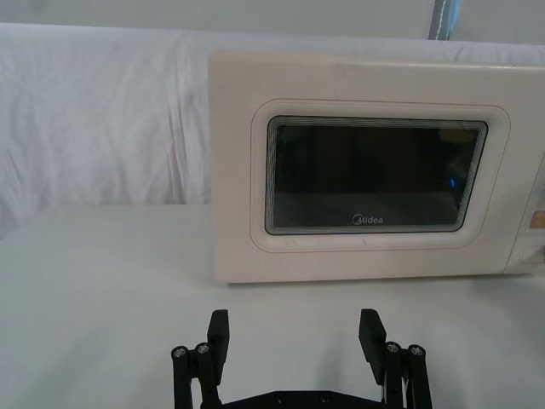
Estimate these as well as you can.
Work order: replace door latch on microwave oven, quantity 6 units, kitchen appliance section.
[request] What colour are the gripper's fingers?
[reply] Black.
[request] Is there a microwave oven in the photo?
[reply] Yes, there is.
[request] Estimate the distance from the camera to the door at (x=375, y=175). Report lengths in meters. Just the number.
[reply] 0.353
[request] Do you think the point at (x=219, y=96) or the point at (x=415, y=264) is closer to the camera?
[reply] point at (x=219, y=96)
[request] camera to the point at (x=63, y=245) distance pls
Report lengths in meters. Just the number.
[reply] 0.481
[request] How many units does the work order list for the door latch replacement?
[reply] The work order lists 6 units.
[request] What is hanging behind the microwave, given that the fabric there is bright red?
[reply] The fabric behind the microwave is white, not bright red.
